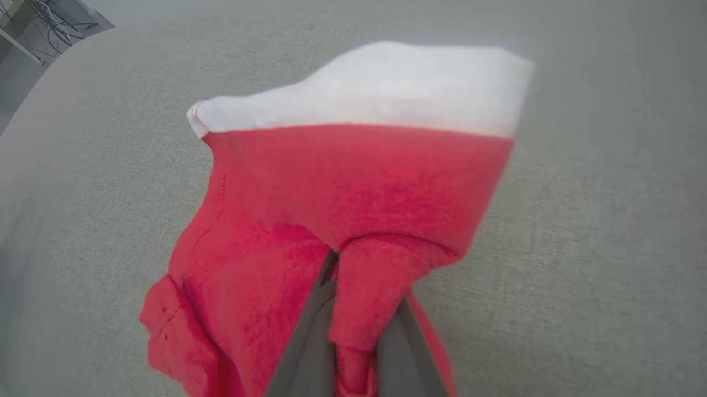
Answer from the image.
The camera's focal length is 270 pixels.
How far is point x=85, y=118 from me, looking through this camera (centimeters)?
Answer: 33.7 centimeters
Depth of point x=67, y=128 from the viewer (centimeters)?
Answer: 34.5 centimeters
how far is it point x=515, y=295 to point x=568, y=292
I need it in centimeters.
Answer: 2.5 centimeters
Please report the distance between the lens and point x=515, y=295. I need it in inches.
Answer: 5.4 inches
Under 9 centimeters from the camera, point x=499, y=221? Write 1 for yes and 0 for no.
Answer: 0
